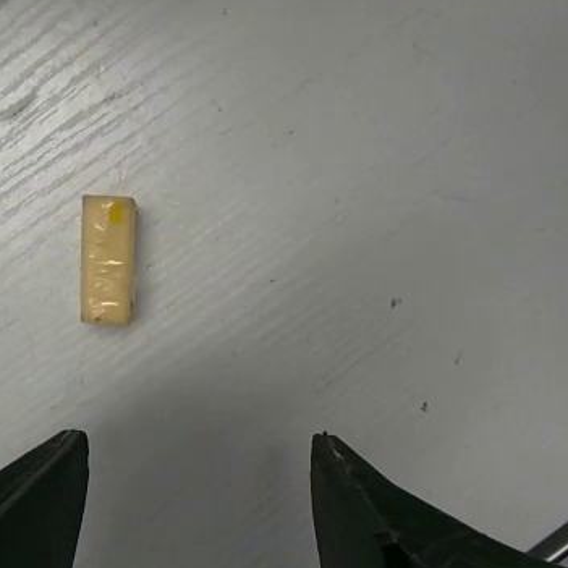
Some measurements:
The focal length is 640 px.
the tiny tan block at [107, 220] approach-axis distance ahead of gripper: 48 millimetres
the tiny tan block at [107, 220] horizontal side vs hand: left
